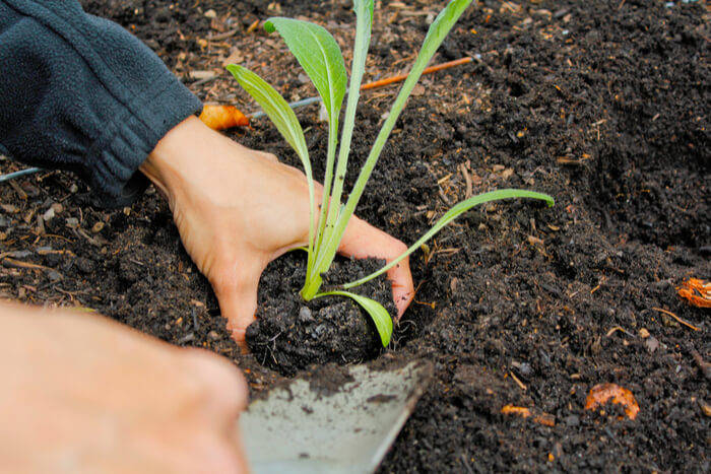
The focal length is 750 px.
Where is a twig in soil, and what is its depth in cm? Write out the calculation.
Pixel: (424, 72)
Opposite edges: (361, 88), (470, 59)
Apparent size = √((470 − 361)² + (88 − 59)²) = 113 px
Real size ≈ 8.1 cm
Distance from the camera = focal length × real size ÷ apparent size = 750 × 8.1 ÷ 113 = 53.8 cm
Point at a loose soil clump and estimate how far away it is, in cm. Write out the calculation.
Pixel: (316, 318)
Opposite edges: (247, 332), (391, 299)
Apparent size = √((391 − 247)² + (332 − 299)²) = 148 px
Real size ≈ 8.0 cm
Distance from the camera = focal length × real size ÷ apparent size = 750 × 8.0 ÷ 148 = 40.5 cm
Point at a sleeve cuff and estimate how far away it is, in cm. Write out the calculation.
Pixel: (136, 140)
Opposite edges: (94, 204), (179, 81)
Apparent size = √((179 − 94)² + (204 − 81)²) = 150 px
Real size ≈ 8.0 cm
Distance from the camera = focal length × real size ÷ apparent size = 750 × 8.0 ÷ 150 = 40.0 cm
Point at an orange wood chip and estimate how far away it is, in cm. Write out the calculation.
Pixel: (613, 396)
Opposite edges: (589, 393), (639, 406)
Apparent size = √((639 − 589)² + (406 − 393)²) = 52 px
Real size ≈ 2.5 cm
Distance from the camera = focal length × real size ÷ apparent size = 750 × 2.5 ÷ 52 = 36.1 cm
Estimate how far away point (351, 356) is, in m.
0.41
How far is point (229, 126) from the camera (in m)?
0.52
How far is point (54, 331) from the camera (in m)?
0.23
